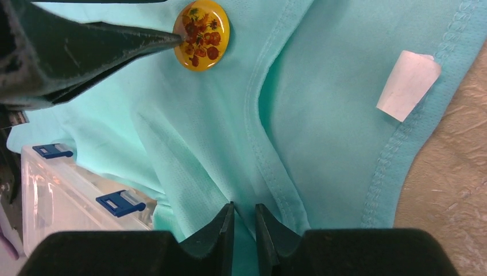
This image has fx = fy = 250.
(1) To reach the garment located at (321, 115) from the image centre, should the gripper move towards or away from the image's left edge?
Solution: Away from
(2) Would lifting the garment located at (321, 115) straight up in the picture leave it on the right side of the image?
Solution: Yes
